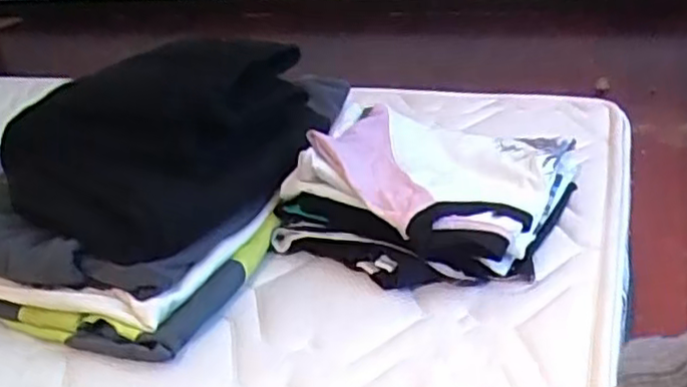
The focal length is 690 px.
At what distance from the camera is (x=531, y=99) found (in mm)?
970

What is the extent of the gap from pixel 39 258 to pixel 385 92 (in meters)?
0.60

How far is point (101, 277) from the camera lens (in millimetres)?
609

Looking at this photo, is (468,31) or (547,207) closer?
(547,207)

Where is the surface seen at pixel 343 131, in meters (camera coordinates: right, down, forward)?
(0.000, -0.071, 0.792)

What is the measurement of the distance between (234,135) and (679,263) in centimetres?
98.5

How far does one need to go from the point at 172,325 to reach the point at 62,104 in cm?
22.8

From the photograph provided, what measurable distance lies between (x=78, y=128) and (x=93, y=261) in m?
0.12

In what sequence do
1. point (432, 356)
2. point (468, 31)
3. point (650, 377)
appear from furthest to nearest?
point (468, 31)
point (432, 356)
point (650, 377)

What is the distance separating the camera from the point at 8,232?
653 mm

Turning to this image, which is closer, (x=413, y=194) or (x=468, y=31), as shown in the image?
(x=413, y=194)

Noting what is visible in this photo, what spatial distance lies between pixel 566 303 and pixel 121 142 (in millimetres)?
425

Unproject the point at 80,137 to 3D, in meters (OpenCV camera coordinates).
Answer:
(-0.241, -0.051, 0.635)

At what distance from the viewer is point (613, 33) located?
2.44 m

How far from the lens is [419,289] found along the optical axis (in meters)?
0.64

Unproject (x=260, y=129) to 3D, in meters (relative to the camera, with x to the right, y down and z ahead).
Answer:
(-0.086, -0.066, 0.715)

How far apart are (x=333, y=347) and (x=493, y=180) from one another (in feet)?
0.78

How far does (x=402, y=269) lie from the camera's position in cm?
63.3

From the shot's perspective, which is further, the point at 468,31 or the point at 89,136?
the point at 468,31

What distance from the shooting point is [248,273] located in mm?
675

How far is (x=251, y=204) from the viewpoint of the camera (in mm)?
713

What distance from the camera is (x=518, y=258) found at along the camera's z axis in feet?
2.04

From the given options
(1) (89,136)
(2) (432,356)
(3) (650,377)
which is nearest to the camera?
(3) (650,377)
